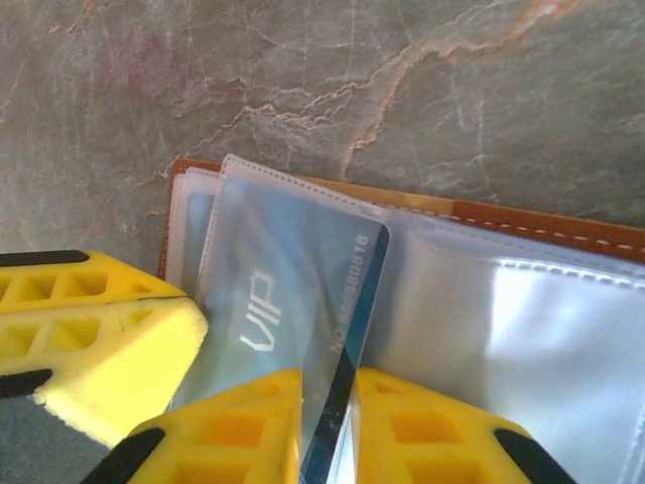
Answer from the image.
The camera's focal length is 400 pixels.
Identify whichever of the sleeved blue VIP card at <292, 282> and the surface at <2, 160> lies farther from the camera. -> The surface at <2, 160>.
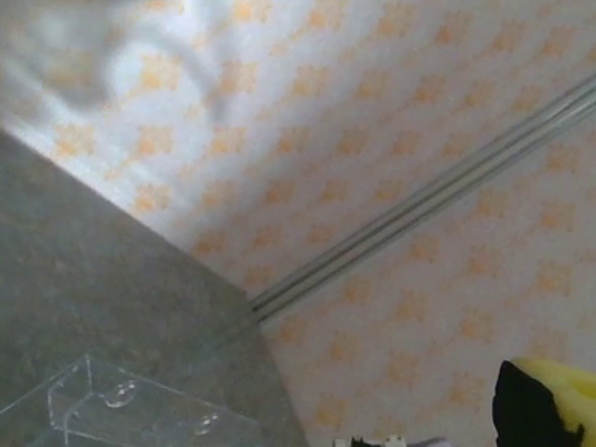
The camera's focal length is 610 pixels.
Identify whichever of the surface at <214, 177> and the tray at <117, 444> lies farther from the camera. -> The surface at <214, 177>.
